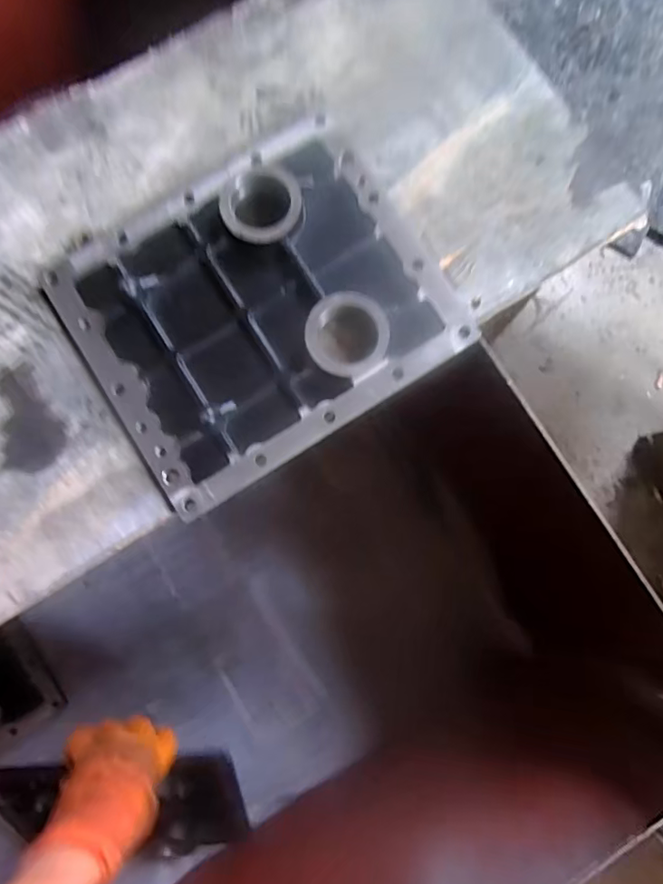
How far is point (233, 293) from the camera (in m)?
0.369
